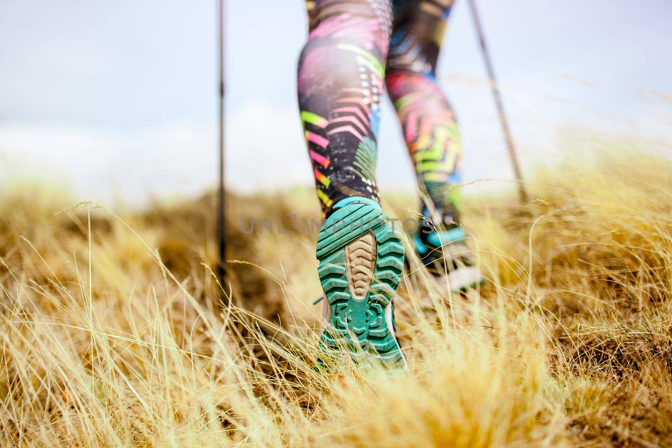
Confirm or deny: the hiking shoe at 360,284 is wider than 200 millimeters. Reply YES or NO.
NO
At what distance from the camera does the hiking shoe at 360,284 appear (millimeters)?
around 480 millimeters
